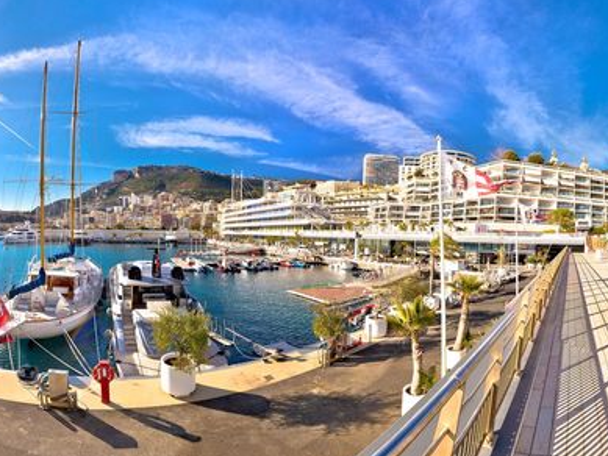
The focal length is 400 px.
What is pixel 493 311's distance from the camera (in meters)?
23.5

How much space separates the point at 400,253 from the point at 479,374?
71477 mm

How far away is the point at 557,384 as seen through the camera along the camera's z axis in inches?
216

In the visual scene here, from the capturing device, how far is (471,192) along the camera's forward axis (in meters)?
10.8

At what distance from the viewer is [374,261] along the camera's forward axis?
6425cm

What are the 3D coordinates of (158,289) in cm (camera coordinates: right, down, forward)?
(-861, 371, 2474)

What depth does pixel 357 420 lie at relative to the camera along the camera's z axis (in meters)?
9.68

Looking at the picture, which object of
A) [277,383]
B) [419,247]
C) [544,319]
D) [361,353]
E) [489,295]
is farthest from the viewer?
[419,247]

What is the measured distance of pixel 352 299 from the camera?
32.7m

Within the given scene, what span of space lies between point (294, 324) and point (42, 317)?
1474 cm

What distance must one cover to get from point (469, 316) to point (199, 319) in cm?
1638

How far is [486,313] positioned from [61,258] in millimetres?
33983

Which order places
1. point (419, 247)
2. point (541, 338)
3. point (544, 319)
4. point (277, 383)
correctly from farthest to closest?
point (419, 247) > point (277, 383) > point (544, 319) > point (541, 338)

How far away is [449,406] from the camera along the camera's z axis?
2441 millimetres

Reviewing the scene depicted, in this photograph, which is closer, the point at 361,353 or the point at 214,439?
the point at 214,439

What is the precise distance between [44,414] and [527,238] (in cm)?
5915

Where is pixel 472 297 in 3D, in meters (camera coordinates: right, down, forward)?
(13.18, 5.41, 30.47)

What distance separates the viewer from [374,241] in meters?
79.1

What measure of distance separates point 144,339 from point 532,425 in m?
16.7

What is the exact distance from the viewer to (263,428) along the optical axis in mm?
9249

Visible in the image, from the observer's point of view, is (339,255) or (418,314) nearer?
(418,314)

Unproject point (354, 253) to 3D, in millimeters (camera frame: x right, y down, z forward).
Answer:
(9900, 5001, 76551)
